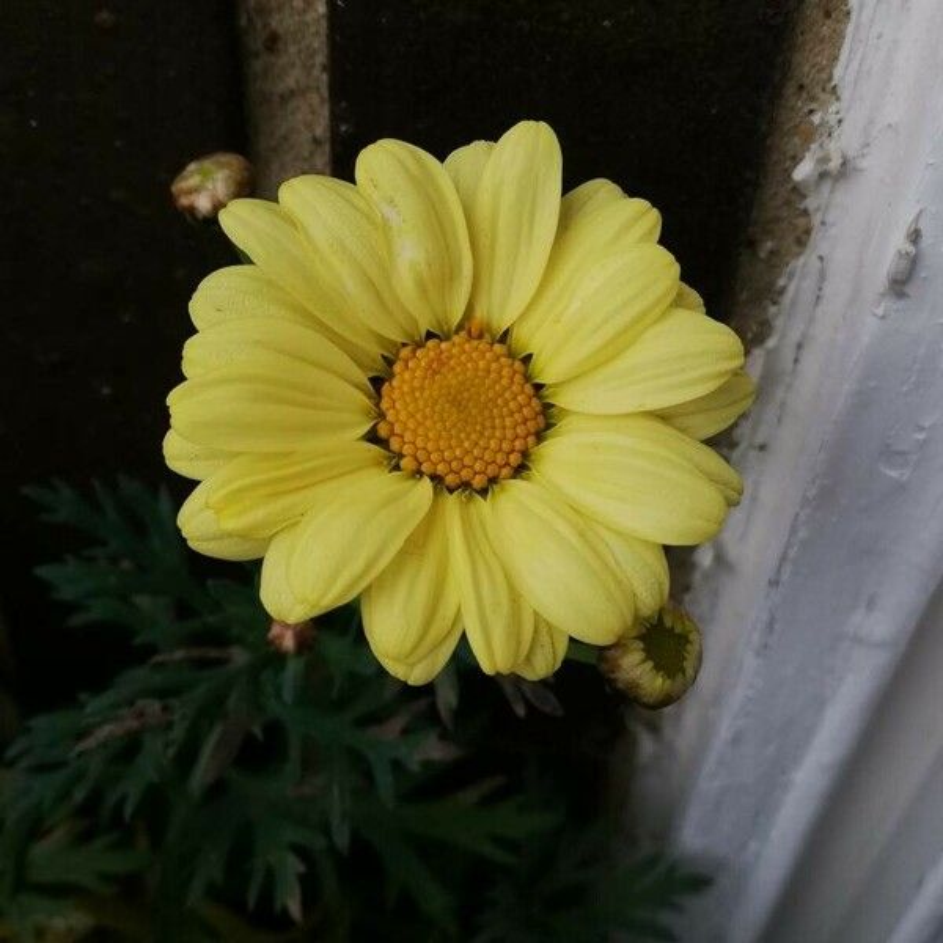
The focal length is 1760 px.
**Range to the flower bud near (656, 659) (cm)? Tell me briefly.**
The depth of the flower bud near (656, 659) is 19.7 cm.

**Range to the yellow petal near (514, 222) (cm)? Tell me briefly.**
The depth of the yellow petal near (514, 222) is 17.9 cm.

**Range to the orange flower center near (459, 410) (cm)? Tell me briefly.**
The depth of the orange flower center near (459, 410) is 18.5 cm.

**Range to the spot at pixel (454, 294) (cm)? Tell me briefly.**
The depth of the spot at pixel (454, 294) is 18.5 cm.

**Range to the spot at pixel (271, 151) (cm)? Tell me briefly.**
The depth of the spot at pixel (271, 151) is 23.0 cm.

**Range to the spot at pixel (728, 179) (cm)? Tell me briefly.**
The depth of the spot at pixel (728, 179) is 21.2 cm.

